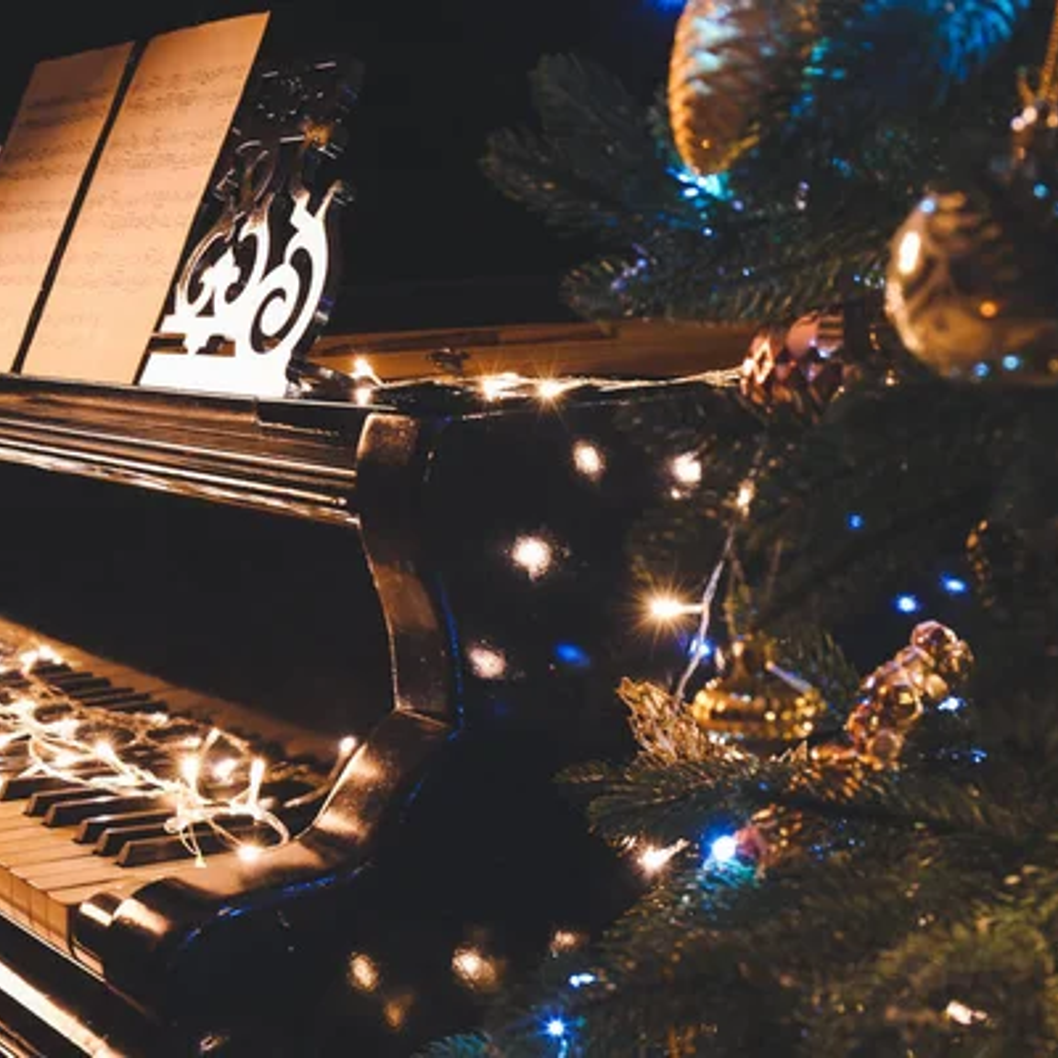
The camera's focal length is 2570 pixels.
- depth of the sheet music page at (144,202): 187.9 centimeters
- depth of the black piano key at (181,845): 151.5 centimeters
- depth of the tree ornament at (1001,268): 97.6 centimeters
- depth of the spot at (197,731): 174.7 centimeters
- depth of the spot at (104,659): 189.9 centimeters
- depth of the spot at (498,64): 205.5 centimeters
